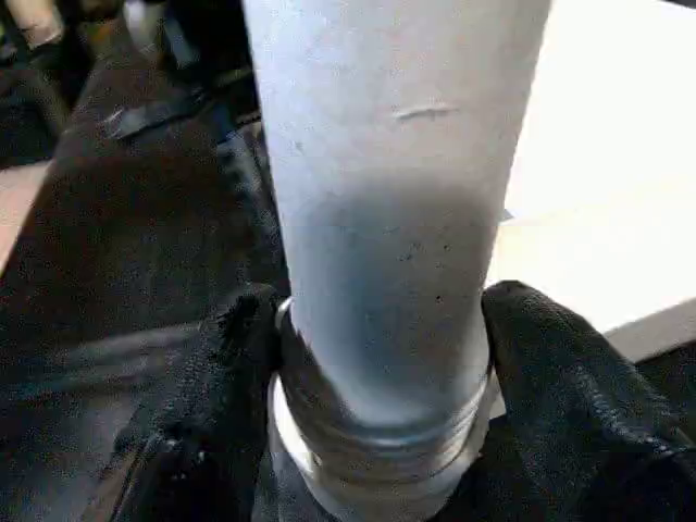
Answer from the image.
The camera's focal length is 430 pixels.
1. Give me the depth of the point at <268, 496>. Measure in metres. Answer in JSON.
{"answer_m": 0.139}
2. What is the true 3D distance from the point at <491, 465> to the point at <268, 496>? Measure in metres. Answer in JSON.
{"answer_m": 0.074}
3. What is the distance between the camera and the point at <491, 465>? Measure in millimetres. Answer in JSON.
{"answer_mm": 141}
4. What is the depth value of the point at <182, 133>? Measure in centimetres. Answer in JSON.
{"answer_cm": 32.3}
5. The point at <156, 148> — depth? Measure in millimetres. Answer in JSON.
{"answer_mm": 308}
